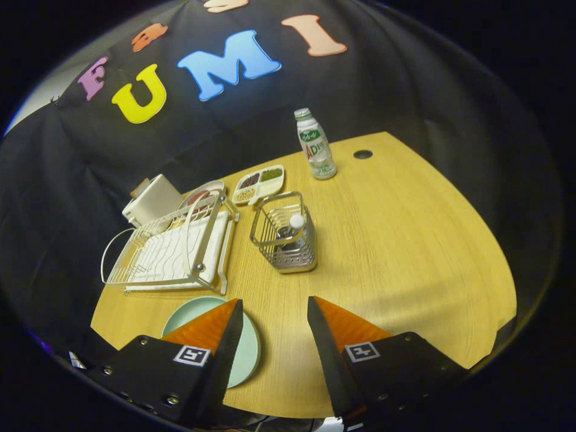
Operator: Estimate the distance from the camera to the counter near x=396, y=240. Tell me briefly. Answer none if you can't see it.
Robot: 27.4 cm or so.
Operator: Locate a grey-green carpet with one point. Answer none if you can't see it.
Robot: none
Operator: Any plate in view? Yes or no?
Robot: yes
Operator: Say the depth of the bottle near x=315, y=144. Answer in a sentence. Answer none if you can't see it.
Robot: It's 40.3 cm away.
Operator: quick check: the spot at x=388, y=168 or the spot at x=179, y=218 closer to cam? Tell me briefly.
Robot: The spot at x=388, y=168, it seems.
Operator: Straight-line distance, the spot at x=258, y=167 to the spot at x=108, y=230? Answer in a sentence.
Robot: I get 88.6 cm.
